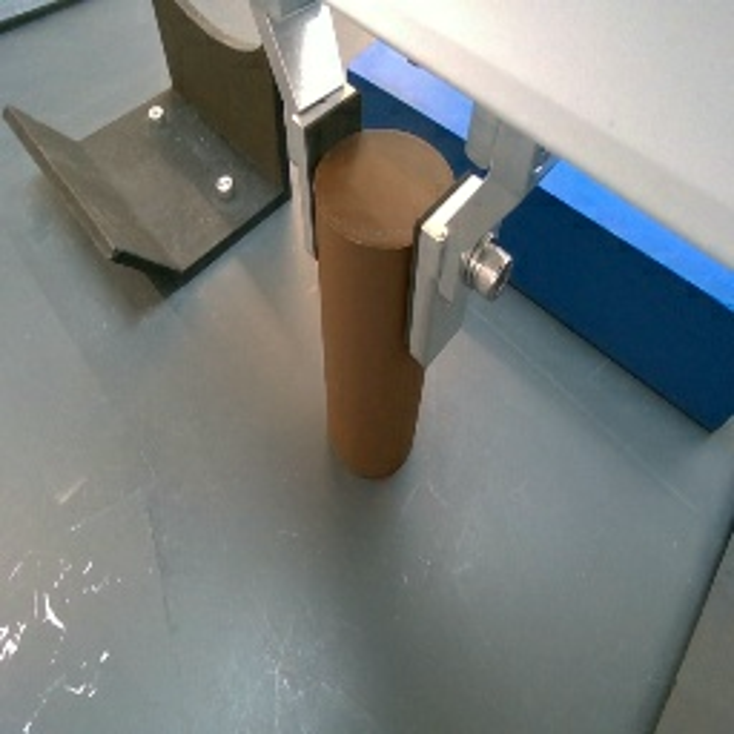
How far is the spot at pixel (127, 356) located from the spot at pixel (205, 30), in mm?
144 mm.

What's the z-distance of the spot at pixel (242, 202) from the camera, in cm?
26.2 cm.

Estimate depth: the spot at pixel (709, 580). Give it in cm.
18.0 cm.

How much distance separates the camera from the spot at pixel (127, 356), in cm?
22.1 cm.

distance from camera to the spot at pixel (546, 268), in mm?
226 mm.

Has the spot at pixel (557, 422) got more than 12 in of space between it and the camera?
No.

